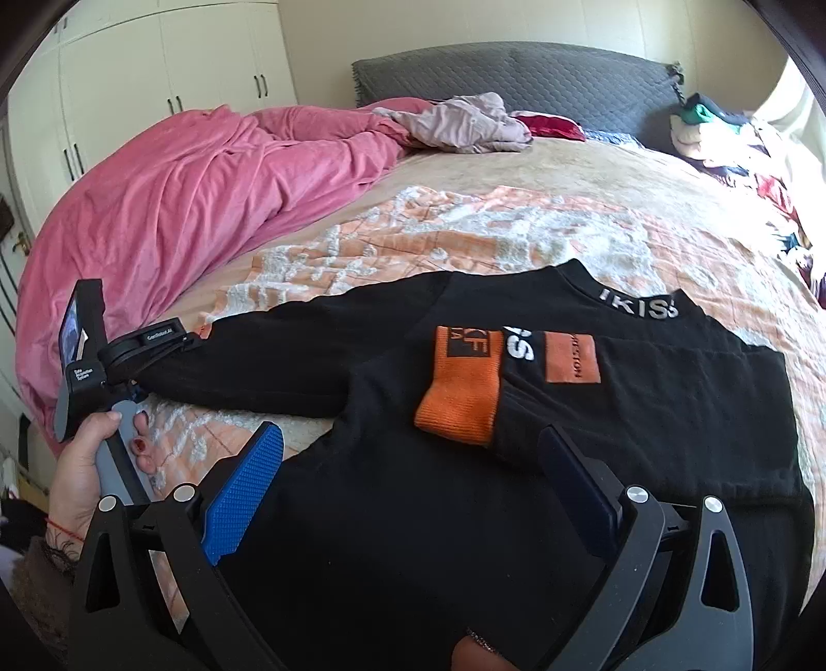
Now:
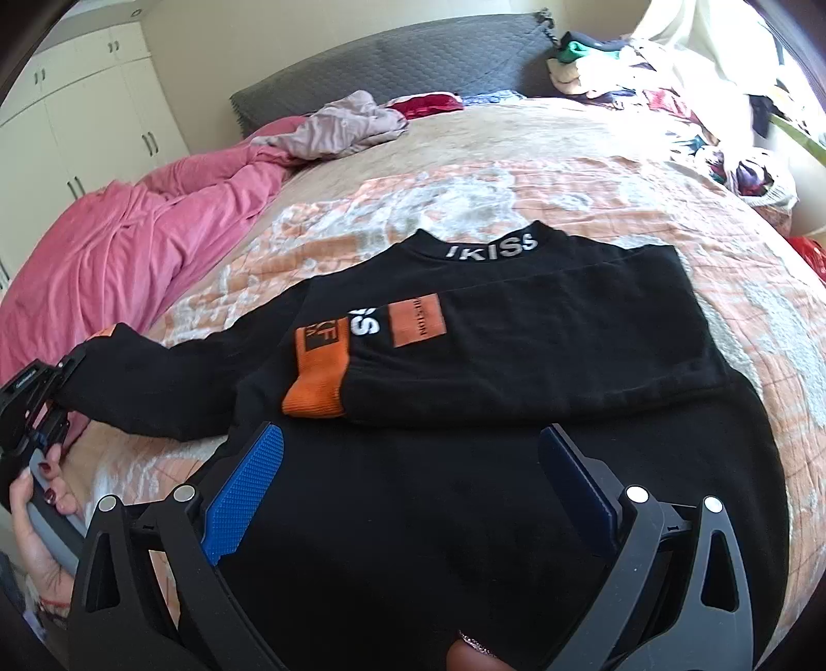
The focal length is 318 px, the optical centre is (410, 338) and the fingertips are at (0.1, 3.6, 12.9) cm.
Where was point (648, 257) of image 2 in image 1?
[766, 359]
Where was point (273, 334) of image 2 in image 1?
[400, 322]
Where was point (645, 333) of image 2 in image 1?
[754, 433]
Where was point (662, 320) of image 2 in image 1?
[767, 424]
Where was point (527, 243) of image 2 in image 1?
[671, 310]
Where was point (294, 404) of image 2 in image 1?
[431, 418]
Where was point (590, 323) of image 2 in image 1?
[717, 411]
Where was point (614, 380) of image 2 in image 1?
[729, 472]
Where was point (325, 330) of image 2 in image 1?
[474, 339]
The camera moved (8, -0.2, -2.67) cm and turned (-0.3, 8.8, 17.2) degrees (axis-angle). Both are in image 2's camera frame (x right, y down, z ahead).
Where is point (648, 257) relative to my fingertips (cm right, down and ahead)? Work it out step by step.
In image 1: (766, 359)
Lens distortion: too large to triangulate
Depth ≈ 22.6 cm
Right of the camera ≈ 22.1 cm
Down from the camera ≈ -7.5 cm
From the fingertips = (right, down, depth) − fingertips = (22.1, -7.5, 22.6) − (0.1, 3.6, 12.9) = (22.0, -11.1, 9.7) cm
Between the fingers? no
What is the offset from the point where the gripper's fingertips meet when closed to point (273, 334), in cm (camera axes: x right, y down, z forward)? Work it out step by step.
In image 1: (400, 322)
Lens distortion: too large to triangulate
Depth ≈ 28.7 cm
Right of the camera ≈ -13.2 cm
Down from the camera ≈ -0.4 cm
From the fingertips = (right, down, depth) − fingertips = (-13.2, -0.4, 28.7) − (0.1, 3.6, 12.9) = (-13.3, -4.0, 15.8) cm
Between the fingers? no
